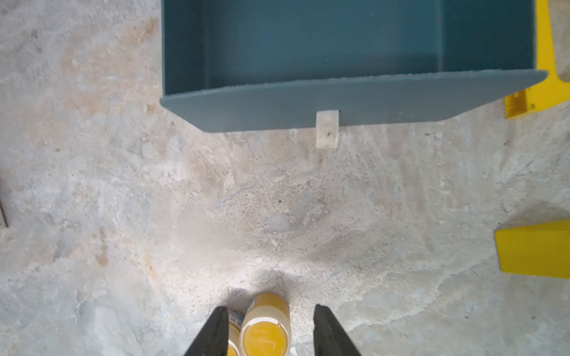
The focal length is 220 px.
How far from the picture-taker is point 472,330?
0.557 ft

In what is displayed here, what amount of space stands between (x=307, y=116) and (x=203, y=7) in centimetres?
12.1

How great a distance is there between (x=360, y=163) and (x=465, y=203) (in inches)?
3.20

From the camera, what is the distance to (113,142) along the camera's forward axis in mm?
178

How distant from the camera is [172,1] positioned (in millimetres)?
130

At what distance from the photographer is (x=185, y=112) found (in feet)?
0.42

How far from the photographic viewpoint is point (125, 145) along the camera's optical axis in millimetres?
178

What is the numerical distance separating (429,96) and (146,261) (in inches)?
8.73

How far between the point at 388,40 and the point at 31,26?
29.8cm

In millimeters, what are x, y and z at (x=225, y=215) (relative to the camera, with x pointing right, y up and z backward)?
(-49, -29, -175)

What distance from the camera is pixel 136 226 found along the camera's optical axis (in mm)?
174

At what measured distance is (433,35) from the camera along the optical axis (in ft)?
0.58

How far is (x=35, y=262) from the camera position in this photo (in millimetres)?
173

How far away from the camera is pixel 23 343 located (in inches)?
6.67

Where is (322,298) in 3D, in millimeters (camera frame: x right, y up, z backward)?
(28, -88, -172)

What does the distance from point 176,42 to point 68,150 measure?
13.8 centimetres

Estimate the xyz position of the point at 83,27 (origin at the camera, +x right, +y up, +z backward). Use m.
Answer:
(-0.172, 0.119, -0.184)

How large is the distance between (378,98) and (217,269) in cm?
15.7

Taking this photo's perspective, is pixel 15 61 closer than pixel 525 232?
No
